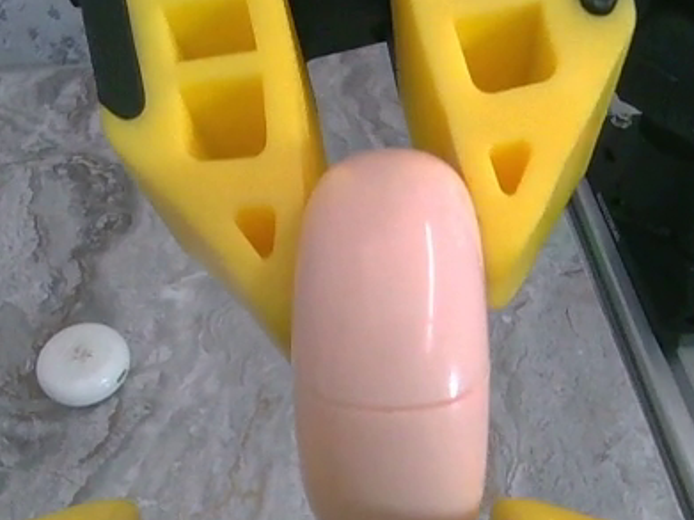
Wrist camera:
The white round disc at pixel <84, 366> — depth in m? Maybe 0.357 m.
Of the point at <348, 34> and the point at <448, 63>, which lies nearer to the camera? The closer one is the point at <448, 63>.
closest to cam between the point at <528, 29> and the point at <43, 359>? The point at <528, 29>, by the look of it.
Please estimate how far the white round disc at pixel <84, 366> lies from the point at <528, 29>. Report lengths in m. 0.324 m or so.
